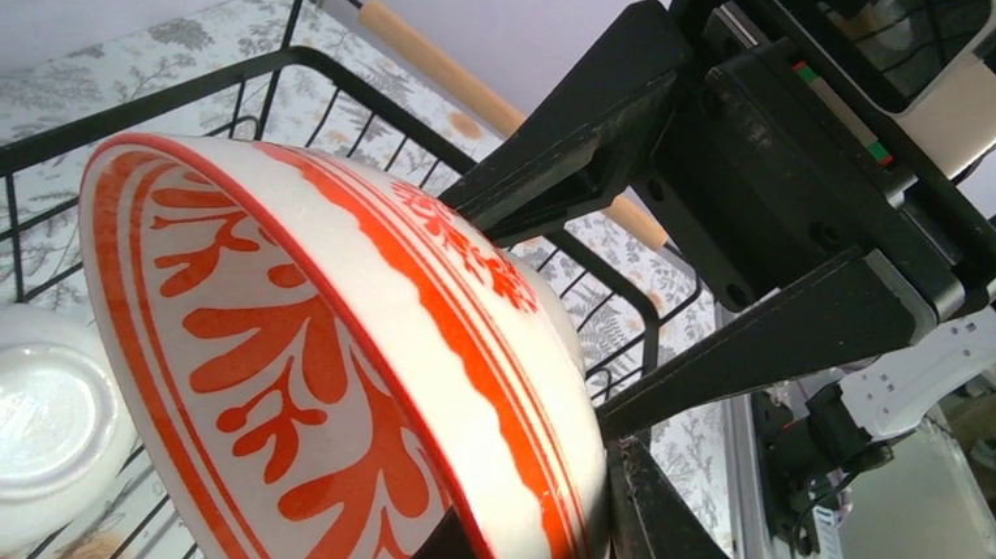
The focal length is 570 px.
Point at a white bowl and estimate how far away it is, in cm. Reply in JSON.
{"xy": [67, 429], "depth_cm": 23.1}
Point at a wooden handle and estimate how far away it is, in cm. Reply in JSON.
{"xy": [416, 48], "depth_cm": 35.7}
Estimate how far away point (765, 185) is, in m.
0.128
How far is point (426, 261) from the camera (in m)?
0.071
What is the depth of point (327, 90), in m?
0.600
